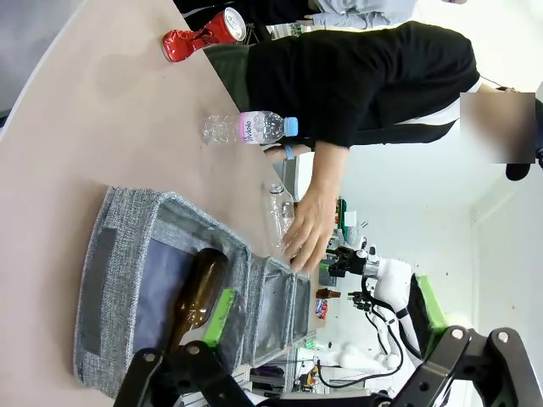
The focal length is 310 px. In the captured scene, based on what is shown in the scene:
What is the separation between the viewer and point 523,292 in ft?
6.603

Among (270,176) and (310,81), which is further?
(270,176)

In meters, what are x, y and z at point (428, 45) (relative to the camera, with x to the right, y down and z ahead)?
(0.372, -0.389, 0.595)

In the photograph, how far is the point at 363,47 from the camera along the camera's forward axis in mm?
611

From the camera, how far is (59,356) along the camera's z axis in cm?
23.5

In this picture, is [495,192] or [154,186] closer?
[154,186]

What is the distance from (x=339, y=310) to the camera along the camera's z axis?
329.6cm

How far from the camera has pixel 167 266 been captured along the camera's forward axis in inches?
16.34

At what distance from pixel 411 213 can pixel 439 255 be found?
0.621m

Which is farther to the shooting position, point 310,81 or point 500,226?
point 500,226

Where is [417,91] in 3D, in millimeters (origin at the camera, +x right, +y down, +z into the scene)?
(370, -299, 686)

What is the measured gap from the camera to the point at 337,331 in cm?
322.5

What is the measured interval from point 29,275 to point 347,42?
73.4 centimetres

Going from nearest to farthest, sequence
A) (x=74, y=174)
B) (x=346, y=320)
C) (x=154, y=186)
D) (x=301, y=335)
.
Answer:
1. (x=74, y=174)
2. (x=154, y=186)
3. (x=301, y=335)
4. (x=346, y=320)

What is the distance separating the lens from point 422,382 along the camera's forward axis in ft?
0.231

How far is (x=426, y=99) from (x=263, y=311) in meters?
0.701

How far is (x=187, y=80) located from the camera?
0.470 m

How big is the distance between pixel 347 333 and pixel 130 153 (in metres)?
3.356

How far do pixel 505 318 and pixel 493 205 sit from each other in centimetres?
123.9

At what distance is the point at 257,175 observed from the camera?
807 millimetres

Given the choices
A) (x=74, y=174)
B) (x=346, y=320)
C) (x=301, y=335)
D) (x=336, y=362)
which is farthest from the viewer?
(x=346, y=320)

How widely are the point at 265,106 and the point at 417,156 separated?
2.396 m

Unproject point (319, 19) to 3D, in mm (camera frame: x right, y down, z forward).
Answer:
(221, -894, 1252)
